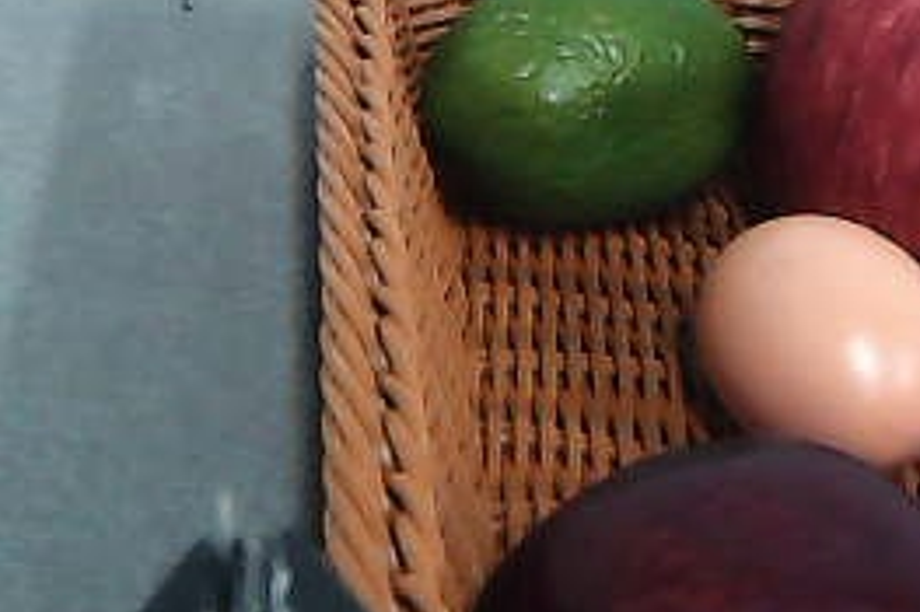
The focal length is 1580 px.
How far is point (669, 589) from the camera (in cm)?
19.5
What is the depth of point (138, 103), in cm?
41.5
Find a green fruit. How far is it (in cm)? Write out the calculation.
Position in the image: (589, 82)
Endpoints: (425, 94), (746, 94)
Size in pixels = 746 − 425 = 321 px
Real size ≈ 7.1 cm
Depth = focal length × real size ÷ size in pixels = 1580 × 7.1 ÷ 321 = 34.9 cm
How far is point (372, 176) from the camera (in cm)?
27.4
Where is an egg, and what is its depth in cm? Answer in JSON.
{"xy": [823, 326], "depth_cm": 28.2}
